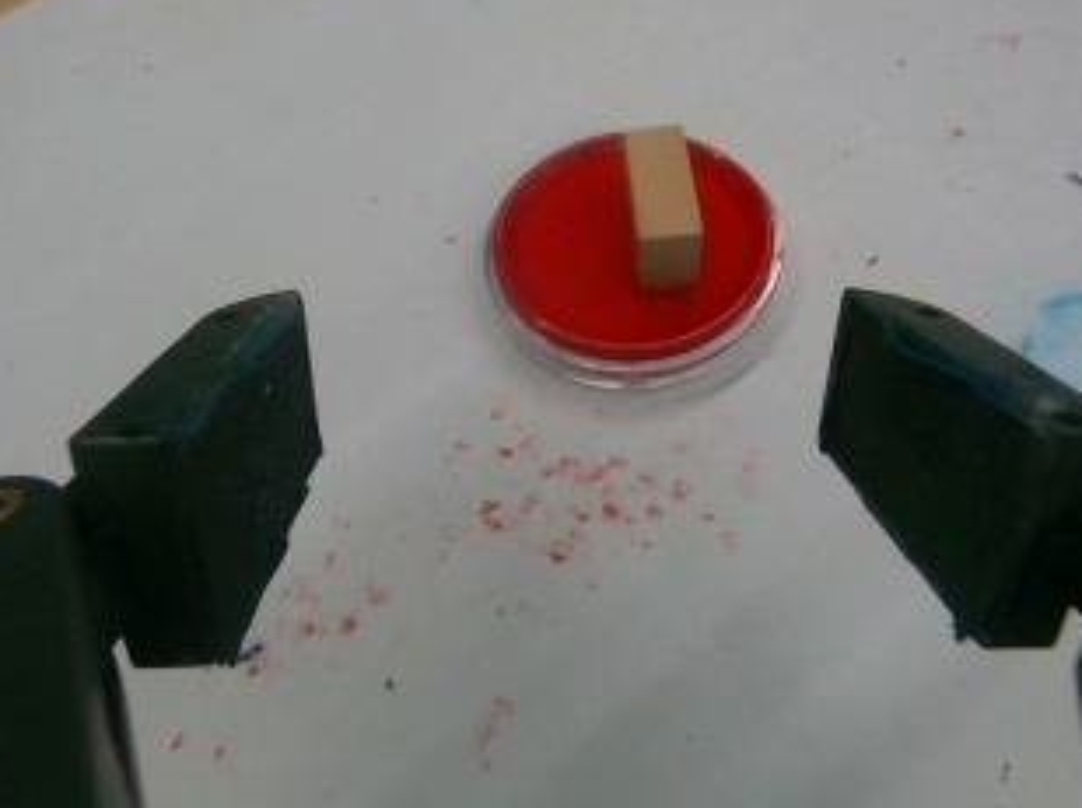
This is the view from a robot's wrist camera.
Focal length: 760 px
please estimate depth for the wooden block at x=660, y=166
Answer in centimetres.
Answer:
Close to 19 centimetres.
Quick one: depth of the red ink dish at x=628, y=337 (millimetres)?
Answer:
Roughly 191 millimetres from the viewpoint.
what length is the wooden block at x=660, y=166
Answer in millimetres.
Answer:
I make the wooden block at x=660, y=166 about 40 millimetres.
